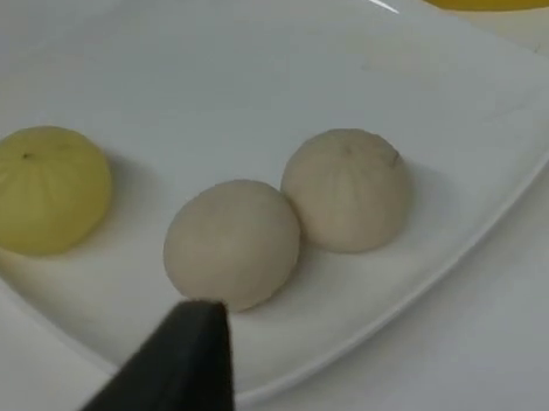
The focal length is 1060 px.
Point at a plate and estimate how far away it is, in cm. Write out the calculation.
Location: (272, 50)
Edges: (24, 302), (466, 22)
Span in the image = sqrt((466 - 24)^2 + (302 - 22)^2) = 523 px
Actual span: about 23.7 cm
Depth = focal length * actual span / span in the image = 1060 * 23.7 / 523 = 48.0 cm
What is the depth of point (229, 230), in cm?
38.6
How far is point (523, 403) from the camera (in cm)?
37.3
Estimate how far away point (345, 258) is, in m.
0.421
